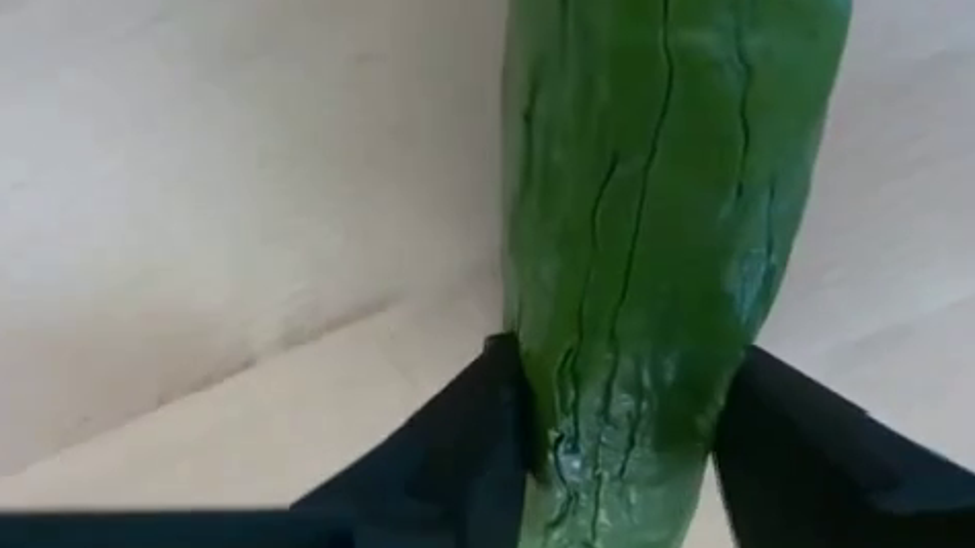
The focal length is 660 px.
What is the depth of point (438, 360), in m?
0.12
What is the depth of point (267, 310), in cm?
11.4
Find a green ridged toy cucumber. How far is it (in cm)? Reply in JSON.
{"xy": [666, 193], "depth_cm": 7.2}
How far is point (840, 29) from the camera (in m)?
0.07
